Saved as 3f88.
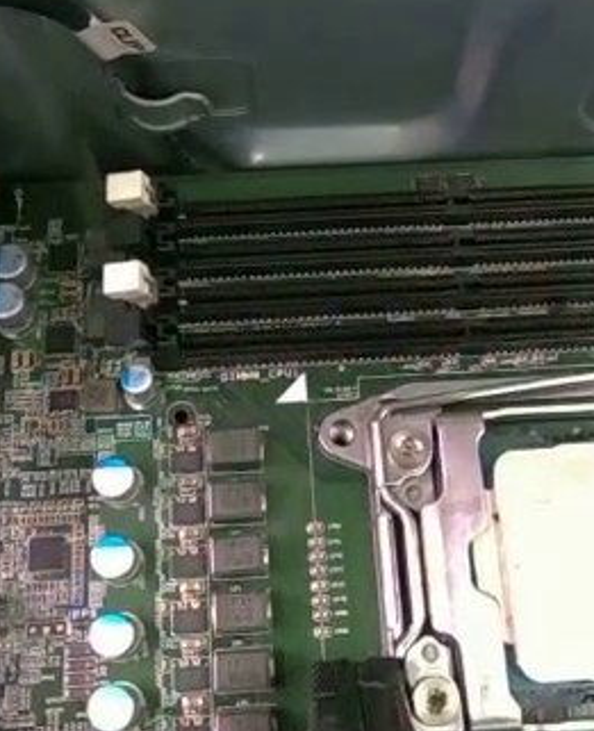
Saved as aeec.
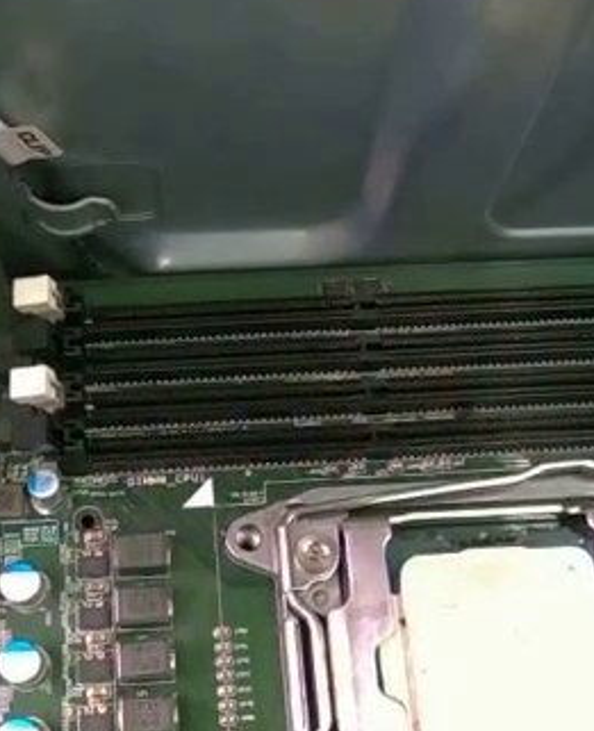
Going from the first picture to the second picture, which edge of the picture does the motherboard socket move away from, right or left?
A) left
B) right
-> B
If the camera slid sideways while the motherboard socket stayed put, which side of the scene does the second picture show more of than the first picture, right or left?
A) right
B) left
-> A
